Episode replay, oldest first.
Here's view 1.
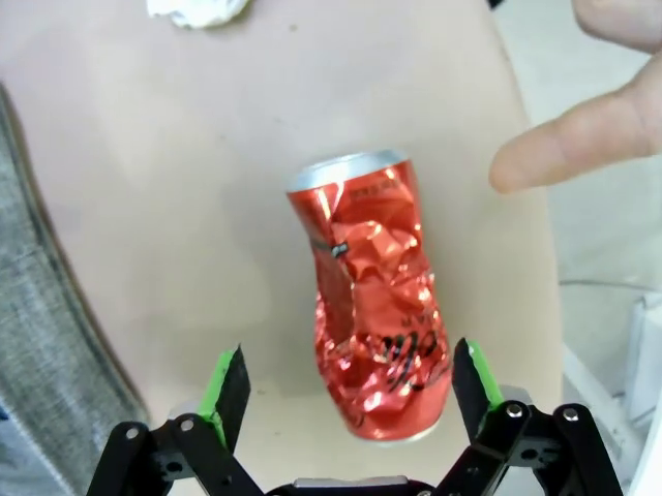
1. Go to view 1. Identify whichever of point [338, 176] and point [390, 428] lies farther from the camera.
point [390, 428]
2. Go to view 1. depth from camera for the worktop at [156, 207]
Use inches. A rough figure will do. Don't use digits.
seven inches
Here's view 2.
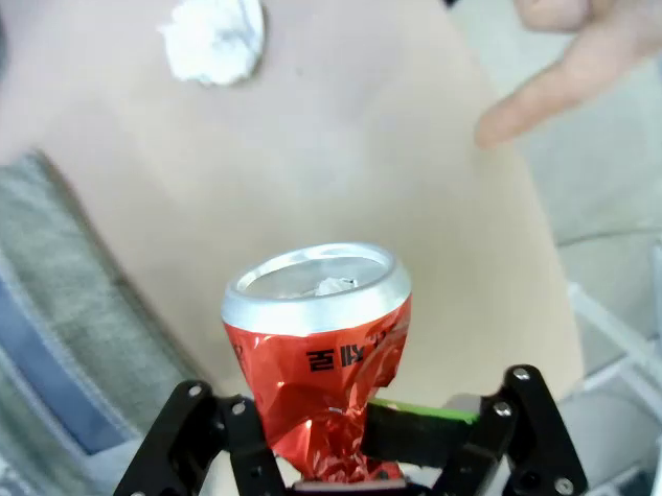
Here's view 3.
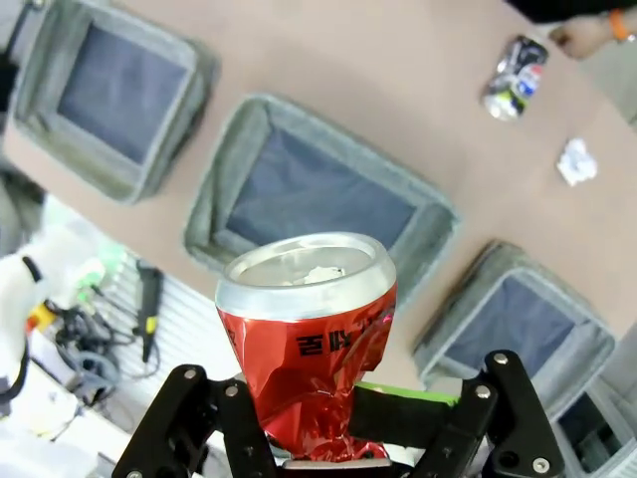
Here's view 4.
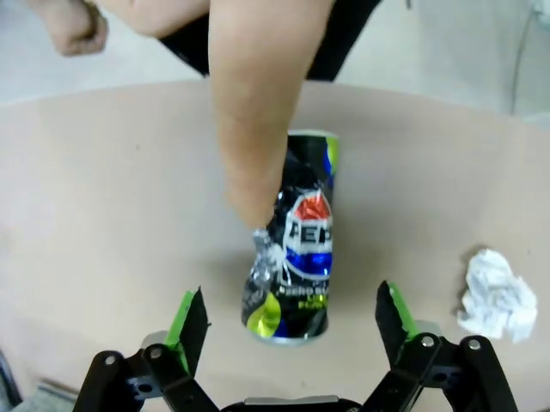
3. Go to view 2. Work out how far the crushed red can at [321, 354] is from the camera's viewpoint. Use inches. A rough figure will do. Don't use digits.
three inches
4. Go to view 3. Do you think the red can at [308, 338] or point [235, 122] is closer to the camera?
the red can at [308, 338]
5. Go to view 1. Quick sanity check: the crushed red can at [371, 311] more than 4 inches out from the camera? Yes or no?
yes
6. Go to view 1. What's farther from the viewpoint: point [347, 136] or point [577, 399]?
point [577, 399]
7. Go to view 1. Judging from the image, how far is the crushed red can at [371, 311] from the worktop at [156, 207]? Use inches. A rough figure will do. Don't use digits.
five inches
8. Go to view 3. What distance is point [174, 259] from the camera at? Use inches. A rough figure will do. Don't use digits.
twenty-one inches
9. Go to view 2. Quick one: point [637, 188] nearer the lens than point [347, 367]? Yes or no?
no
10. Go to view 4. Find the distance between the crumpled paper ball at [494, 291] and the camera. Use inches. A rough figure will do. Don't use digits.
six inches
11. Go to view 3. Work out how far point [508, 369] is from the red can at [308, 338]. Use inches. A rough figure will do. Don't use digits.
three inches
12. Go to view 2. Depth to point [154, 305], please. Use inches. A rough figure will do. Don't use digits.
ten inches
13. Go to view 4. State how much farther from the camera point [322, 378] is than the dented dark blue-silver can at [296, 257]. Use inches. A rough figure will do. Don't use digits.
two inches
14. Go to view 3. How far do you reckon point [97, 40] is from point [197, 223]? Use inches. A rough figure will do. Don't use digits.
thirteen inches
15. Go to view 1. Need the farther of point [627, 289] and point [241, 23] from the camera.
point [627, 289]
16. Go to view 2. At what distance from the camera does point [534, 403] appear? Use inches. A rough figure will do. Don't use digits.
four inches
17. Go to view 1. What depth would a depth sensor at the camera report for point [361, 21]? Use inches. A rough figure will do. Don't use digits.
six inches
